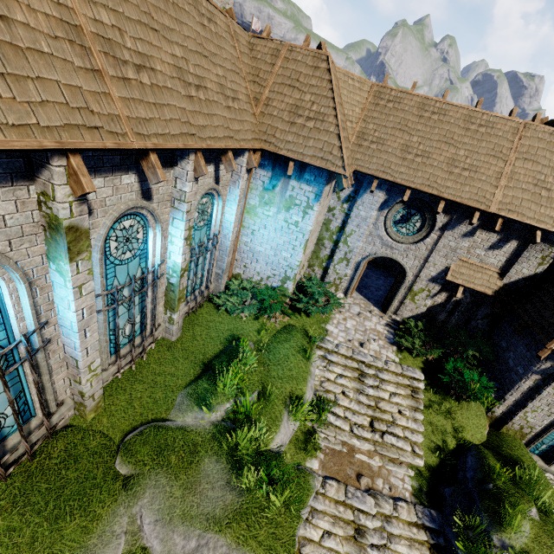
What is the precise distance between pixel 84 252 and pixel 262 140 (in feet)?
22.4

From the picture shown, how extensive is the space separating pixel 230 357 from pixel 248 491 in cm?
352

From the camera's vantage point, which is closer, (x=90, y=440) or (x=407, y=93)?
(x=90, y=440)

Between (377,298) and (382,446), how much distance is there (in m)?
7.32

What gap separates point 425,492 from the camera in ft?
30.0

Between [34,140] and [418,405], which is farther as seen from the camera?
[418,405]

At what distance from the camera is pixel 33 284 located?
435cm

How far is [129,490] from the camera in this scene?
535 centimetres

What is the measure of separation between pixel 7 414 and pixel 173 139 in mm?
5795

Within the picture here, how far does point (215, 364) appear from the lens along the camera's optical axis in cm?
831

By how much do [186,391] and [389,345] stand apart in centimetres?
874

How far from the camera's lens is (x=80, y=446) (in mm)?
5914

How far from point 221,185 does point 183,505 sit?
26.6ft

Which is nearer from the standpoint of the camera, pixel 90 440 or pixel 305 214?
pixel 90 440

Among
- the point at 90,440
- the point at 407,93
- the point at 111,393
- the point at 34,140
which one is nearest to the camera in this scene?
the point at 34,140

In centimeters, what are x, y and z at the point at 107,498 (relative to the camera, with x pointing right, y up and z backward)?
(-317, -415, -520)

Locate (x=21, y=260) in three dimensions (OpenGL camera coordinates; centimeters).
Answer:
(-373, 25, -404)

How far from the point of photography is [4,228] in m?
3.70

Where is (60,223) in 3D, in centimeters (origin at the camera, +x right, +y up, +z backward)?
(-311, 76, -398)

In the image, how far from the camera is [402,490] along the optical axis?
9.03 m

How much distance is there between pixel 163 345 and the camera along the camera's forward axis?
8.62 m

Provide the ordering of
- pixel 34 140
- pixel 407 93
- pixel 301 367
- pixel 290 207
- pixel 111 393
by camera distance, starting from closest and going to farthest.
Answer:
1. pixel 34 140
2. pixel 111 393
3. pixel 301 367
4. pixel 290 207
5. pixel 407 93

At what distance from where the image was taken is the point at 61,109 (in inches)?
139
